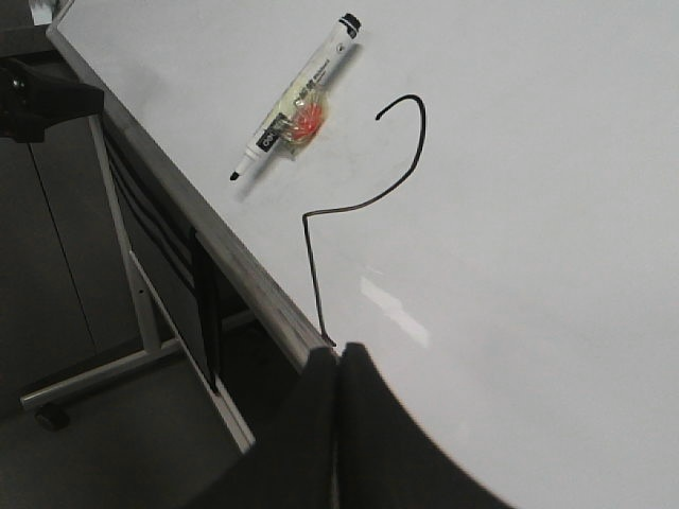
Farther one, the spot at pixel (49, 418) or the spot at pixel (210, 105)?
The spot at pixel (49, 418)
If I drew a straight line from the caster @ (51, 417) to the spot at pixel (541, 325), how long would it be, in centimetres?
About 127.6 cm
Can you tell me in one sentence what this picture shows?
A dark gripper is in front of a glossy white board with a metal edge, on which there are a marker, a small clear wrapper with something red in it, and a bent dark wire.
Say the depth of the caster @ (51, 417). (in centimetres)
About 119.4 cm
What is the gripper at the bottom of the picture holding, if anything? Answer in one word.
Nothing
